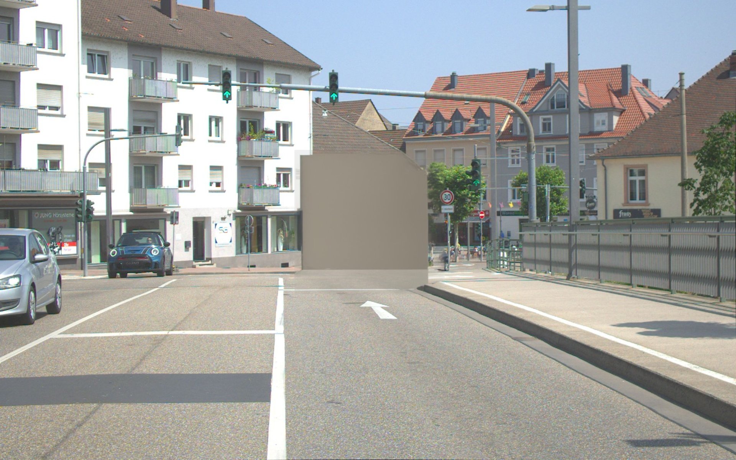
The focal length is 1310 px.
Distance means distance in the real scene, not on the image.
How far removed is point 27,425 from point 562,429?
389 centimetres

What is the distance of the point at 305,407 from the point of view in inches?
411

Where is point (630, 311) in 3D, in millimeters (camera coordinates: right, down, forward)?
(3754, 1215, 18637)

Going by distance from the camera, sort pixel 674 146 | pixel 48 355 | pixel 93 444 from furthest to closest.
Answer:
pixel 674 146 > pixel 48 355 > pixel 93 444

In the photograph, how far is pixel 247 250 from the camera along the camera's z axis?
7589 cm

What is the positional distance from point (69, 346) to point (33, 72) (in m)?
46.9

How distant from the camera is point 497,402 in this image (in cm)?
1076

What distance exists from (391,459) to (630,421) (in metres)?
2.41

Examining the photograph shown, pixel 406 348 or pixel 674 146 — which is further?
pixel 674 146

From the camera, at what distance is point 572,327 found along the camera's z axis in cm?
1637

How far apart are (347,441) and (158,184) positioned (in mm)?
61691

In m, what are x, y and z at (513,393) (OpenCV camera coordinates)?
(1.28, 1.45, 11.39)

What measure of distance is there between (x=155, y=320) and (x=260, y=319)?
1581mm

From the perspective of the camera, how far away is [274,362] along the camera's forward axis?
44.7 ft

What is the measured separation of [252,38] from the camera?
79.1 meters

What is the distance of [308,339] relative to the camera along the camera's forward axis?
1612cm

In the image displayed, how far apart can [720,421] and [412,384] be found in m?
3.03

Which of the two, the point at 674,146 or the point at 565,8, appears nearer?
the point at 565,8

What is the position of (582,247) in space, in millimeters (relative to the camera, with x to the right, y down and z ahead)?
(4855, 504, 29427)

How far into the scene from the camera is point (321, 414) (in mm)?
10058

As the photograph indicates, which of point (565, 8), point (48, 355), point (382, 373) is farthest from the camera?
point (565, 8)

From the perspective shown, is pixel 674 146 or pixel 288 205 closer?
pixel 674 146

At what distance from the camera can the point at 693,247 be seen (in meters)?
21.3
